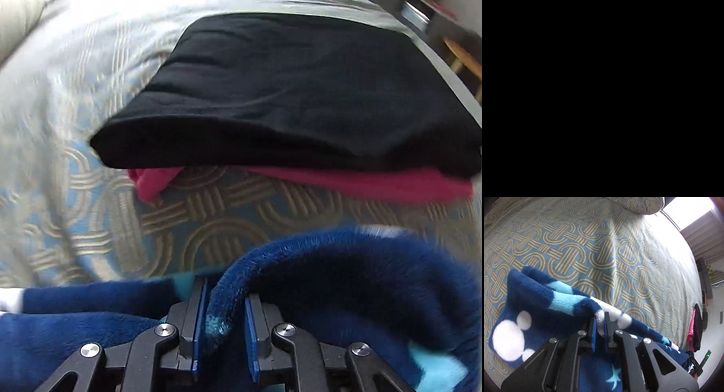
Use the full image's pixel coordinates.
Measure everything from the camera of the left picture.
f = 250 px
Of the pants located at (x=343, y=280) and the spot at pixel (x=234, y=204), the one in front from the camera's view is the pants located at (x=343, y=280).
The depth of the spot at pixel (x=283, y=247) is 10.0 cm.
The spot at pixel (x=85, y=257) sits 14.3 cm from the camera.
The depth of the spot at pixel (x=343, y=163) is 13.3 cm.
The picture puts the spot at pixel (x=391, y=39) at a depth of 18.3 cm.
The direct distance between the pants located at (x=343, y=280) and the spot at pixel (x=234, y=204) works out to 8.4 cm.
